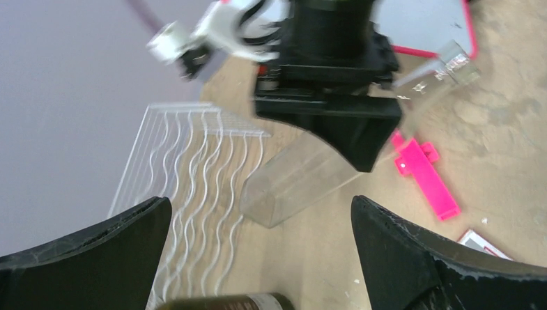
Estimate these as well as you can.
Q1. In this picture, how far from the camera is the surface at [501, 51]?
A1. About 36.0 centimetres.

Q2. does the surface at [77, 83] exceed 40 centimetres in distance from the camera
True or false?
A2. True.

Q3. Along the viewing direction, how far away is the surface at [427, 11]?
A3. About 35.6 centimetres.

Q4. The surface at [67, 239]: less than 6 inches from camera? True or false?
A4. True.

